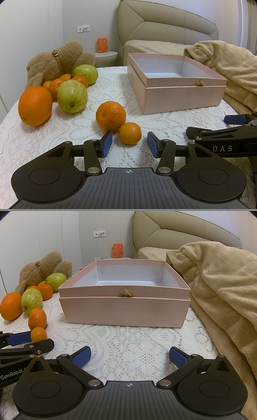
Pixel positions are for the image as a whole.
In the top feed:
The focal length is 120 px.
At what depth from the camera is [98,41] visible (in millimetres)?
1359

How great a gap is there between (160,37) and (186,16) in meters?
0.605

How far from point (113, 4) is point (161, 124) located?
5.373 ft

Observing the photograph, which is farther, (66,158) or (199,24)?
(199,24)

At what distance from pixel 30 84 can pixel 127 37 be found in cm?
131.3

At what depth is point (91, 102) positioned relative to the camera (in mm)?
239

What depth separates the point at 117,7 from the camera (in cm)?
115.3

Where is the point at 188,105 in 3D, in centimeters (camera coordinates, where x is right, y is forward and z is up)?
(11.6, 21.3, 0.3)

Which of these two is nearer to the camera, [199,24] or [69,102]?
[69,102]

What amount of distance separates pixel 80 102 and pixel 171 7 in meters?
1.750

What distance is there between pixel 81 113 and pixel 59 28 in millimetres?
1473

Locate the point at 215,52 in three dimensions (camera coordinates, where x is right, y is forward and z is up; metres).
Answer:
(0.279, 0.280, 0.171)

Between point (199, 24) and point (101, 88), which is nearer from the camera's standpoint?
point (101, 88)

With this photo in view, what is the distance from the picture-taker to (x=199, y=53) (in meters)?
0.310

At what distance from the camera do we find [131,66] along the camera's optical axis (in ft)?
0.897

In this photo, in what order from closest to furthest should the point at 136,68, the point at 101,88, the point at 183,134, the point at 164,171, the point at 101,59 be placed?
the point at 164,171, the point at 183,134, the point at 136,68, the point at 101,88, the point at 101,59

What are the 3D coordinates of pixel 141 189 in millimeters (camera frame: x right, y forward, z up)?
(6, 47, -39)

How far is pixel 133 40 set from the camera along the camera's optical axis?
1228 mm

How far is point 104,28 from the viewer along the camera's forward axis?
1302mm

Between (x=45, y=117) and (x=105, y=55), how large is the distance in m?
1.250

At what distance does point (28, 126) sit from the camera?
0.556ft

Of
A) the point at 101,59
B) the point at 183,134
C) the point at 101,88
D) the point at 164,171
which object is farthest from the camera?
the point at 101,59

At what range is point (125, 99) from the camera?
0.819 feet
